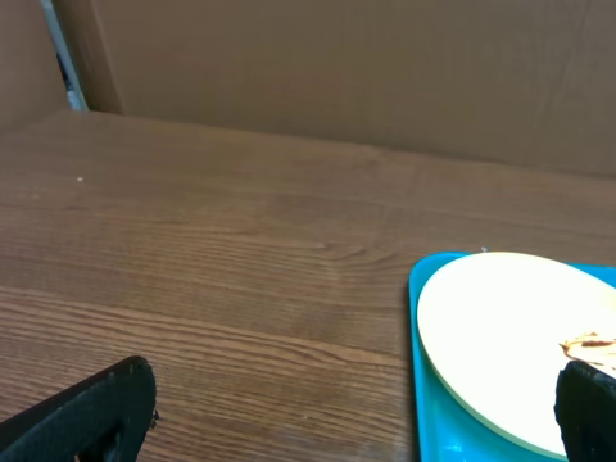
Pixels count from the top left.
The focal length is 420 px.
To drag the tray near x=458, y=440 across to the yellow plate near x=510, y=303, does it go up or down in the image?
up
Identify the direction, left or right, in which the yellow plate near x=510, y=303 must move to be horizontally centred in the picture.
left
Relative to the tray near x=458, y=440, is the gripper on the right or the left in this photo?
left
